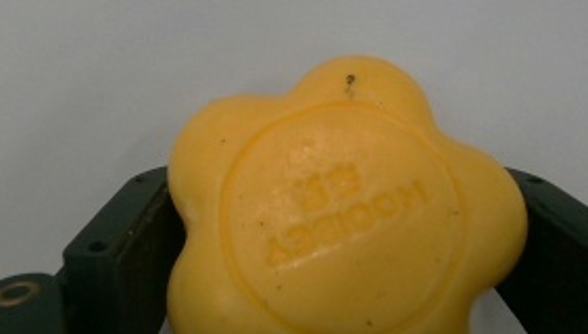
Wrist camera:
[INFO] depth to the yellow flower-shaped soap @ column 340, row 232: 0.060 meters
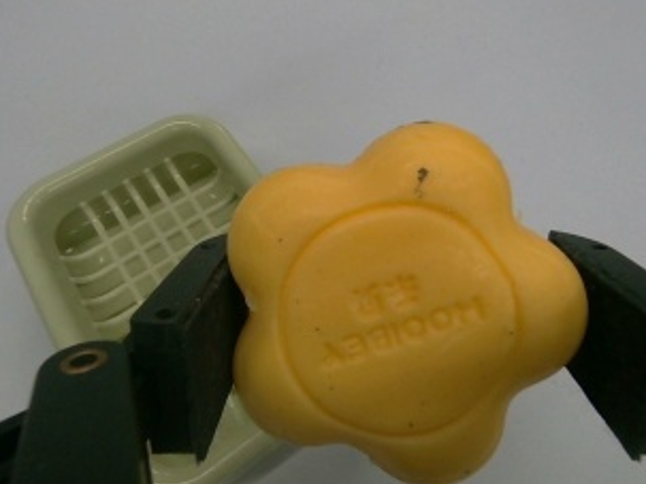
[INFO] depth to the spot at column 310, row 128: 0.218 meters
